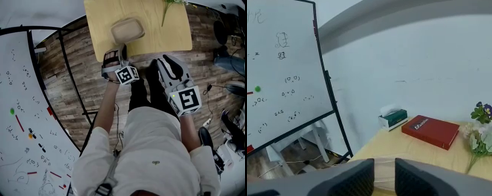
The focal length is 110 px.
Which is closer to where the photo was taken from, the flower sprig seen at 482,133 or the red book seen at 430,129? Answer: The flower sprig.
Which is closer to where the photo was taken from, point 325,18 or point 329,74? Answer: Point 325,18.
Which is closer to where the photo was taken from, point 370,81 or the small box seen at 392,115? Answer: The small box seen at 392,115.
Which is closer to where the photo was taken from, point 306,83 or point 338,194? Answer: Point 338,194.
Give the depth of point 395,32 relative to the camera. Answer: Approx. 598 millimetres.
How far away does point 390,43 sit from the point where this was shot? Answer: Approx. 633 millimetres.
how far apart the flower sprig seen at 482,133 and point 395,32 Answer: Approx. 660 millimetres.
